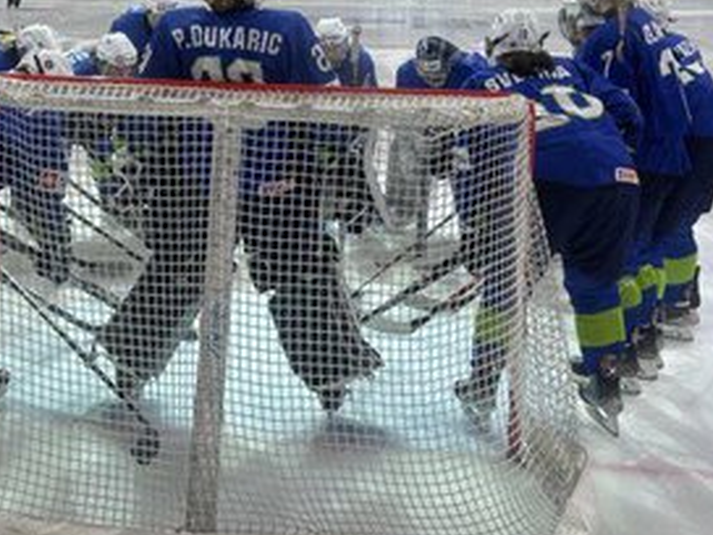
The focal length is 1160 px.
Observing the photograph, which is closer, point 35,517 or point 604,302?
point 35,517

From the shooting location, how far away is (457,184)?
10.5 ft

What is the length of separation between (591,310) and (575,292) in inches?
3.4

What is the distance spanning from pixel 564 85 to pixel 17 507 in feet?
6.55

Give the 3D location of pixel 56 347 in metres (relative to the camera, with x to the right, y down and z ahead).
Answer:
(-0.98, 0.26, 3.77)

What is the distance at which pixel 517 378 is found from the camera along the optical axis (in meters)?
3.26

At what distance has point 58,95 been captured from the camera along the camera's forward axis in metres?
2.78

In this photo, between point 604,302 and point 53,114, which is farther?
point 604,302

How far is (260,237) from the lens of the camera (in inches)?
120

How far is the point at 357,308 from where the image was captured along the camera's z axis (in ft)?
12.7

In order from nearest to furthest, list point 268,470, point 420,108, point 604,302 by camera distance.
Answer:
point 420,108 < point 268,470 < point 604,302

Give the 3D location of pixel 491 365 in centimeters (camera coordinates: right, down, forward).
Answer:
(39, 28, 349)

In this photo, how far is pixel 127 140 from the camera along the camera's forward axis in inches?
118

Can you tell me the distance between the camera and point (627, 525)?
318 centimetres

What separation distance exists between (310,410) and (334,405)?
8 cm

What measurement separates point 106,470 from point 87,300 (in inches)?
38.2

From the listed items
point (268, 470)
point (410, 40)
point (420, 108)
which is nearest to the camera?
point (420, 108)

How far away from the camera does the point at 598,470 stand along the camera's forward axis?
3509 millimetres

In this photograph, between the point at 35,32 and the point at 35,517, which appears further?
the point at 35,32

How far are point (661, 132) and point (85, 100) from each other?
7.04ft

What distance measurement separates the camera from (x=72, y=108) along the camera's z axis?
2.75 meters

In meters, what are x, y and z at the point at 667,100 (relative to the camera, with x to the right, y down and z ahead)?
(1.06, -0.58, 4.05)

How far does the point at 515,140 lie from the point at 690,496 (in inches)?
44.3
